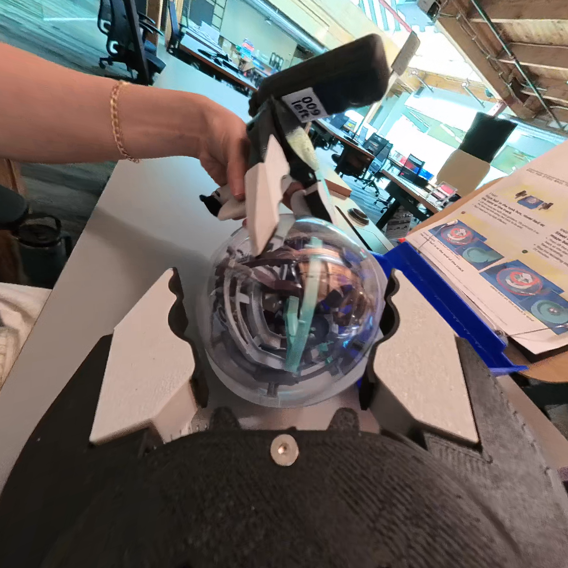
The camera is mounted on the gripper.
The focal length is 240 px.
In this image, the depth of the maze ball at pixel (292, 307) is roughly 13.7 cm.
From where the picture was taken, the surface at (463, 56) is about 462.6 cm away.
Comparing how far the surface at (476, 437) and the surface at (423, 210) are from the camera, the nearer is the surface at (476, 437).
The distance from the maze ball at pixel (292, 307) to the surface at (237, 302) is 3.5 cm.
Of the surface at (174, 269) and the surface at (188, 361), the more remote from the camera is the surface at (174, 269).
The surface at (480, 172) is more remote from the camera than the surface at (237, 302) by 146.9 cm.
The vector from the surface at (174, 269) to the surface at (188, 361) has a length of 6.7 cm.
